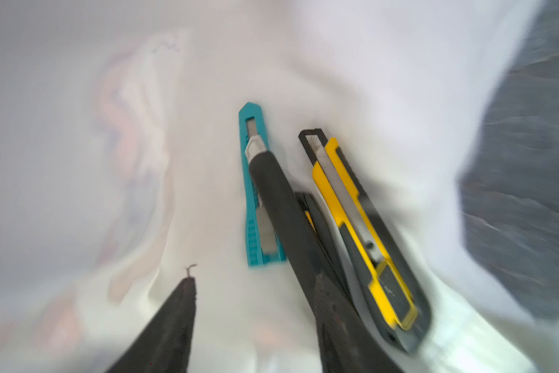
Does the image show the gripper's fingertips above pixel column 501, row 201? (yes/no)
no
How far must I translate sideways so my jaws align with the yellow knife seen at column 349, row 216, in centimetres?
right: 6.7
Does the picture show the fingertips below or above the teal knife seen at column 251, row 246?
below
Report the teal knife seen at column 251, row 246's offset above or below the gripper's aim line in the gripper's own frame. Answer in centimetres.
down: 6.2
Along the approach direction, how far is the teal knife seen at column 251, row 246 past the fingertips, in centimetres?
8.5
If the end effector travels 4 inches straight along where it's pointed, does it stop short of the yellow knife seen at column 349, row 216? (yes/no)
no
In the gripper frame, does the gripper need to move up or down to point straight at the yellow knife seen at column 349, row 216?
down
